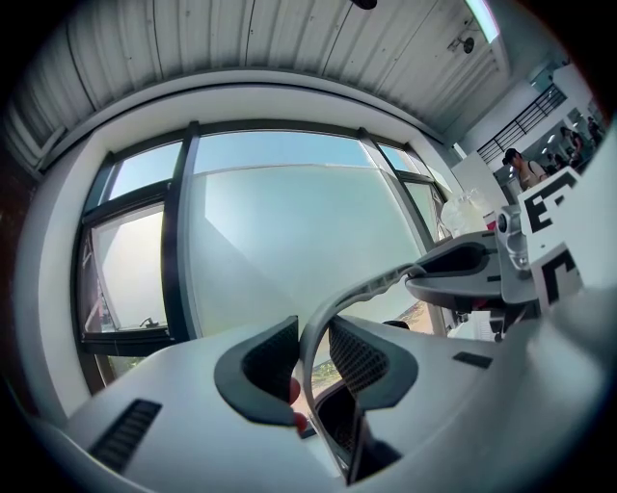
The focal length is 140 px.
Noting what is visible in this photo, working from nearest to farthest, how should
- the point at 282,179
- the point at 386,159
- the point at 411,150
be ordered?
1. the point at 282,179
2. the point at 386,159
3. the point at 411,150

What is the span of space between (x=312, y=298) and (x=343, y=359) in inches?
26.29

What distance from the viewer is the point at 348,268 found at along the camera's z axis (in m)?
0.83

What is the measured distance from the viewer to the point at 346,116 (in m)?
1.16

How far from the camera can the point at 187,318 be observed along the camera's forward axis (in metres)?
0.46

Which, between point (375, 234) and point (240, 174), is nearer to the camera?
point (240, 174)

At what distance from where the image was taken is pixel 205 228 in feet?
2.24

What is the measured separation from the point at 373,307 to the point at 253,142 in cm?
145.8

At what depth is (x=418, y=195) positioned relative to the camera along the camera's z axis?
4.363 ft

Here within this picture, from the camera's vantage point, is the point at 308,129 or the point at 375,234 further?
the point at 308,129

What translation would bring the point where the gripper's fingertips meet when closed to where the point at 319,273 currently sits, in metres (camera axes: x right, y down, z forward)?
(0.045, 0.102, 0.664)

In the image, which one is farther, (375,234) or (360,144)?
(360,144)

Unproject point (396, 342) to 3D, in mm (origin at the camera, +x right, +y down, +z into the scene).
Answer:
(44, 50, 59)

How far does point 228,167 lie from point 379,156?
133.9 cm

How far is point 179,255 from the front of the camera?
20.70 inches

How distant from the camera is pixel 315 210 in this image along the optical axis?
0.90 metres

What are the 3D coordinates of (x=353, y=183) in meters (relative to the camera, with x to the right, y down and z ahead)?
(0.345, -0.492, 1.077)

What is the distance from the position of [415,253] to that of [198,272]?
1.47 m

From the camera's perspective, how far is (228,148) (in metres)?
0.90

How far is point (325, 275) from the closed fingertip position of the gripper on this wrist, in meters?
0.68

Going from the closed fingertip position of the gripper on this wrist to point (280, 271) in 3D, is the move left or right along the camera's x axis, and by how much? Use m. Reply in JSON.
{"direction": "left", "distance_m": 0.159}

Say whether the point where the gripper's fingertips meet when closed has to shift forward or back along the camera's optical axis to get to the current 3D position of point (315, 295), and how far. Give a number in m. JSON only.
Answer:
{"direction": "forward", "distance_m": 0.621}

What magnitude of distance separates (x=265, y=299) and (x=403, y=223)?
3.878 ft

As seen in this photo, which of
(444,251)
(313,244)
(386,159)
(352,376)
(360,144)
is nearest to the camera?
(352,376)

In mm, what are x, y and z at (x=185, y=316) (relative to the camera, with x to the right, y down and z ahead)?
(-507, 291, 451)

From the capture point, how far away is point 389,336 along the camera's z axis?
0.216ft

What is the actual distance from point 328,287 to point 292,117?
1.46 metres
